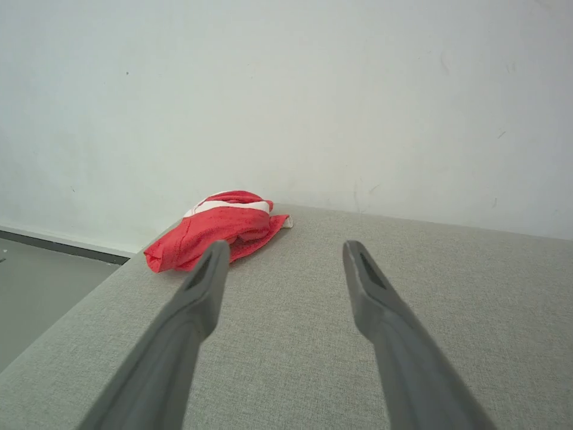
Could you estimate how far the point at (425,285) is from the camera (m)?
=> ~0.31 metres
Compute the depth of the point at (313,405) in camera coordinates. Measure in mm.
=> ~218 millimetres
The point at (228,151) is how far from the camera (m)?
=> ~0.68 metres
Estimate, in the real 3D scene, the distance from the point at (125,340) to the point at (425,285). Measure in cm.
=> ~31 centimetres
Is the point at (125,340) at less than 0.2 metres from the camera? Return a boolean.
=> false
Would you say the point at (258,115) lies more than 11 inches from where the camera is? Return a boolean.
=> true
